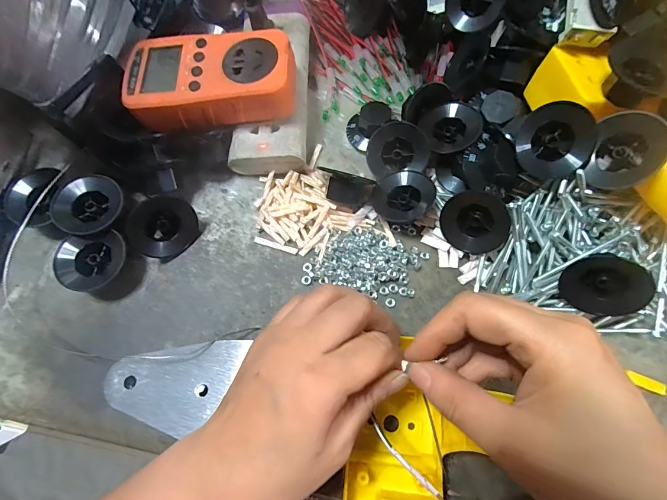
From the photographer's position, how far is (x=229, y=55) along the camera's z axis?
0.260 metres

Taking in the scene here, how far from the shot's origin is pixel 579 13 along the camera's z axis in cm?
23.3

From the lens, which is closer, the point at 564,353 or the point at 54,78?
the point at 564,353

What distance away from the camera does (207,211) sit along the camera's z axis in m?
0.287

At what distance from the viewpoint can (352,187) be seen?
0.274m

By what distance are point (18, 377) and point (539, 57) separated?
451 millimetres

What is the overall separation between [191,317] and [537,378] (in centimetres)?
22.5

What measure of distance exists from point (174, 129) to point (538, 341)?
0.948 feet

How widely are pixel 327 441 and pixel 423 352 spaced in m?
0.062

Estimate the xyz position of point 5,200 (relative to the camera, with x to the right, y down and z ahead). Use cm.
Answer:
(-25.4, -3.8, 26.6)

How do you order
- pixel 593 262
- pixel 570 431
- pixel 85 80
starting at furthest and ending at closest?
pixel 85 80, pixel 593 262, pixel 570 431

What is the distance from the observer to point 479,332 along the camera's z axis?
15.3 cm

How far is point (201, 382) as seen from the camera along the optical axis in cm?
22.7

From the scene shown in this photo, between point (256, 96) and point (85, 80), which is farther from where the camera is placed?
point (85, 80)

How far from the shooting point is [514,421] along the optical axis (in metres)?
0.140

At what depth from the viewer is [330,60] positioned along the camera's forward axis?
0.331 metres

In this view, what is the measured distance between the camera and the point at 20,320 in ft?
0.829

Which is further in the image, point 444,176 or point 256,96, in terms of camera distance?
point 444,176

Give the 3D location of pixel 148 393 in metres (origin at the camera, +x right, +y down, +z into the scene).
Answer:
(-0.123, 0.095, 0.227)

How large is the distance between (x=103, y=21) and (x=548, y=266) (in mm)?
406

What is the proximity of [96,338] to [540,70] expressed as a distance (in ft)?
1.291

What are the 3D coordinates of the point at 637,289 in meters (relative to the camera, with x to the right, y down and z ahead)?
(0.192, 0.025, 0.217)

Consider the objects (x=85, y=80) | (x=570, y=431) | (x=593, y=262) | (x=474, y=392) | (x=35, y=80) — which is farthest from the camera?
(x=85, y=80)
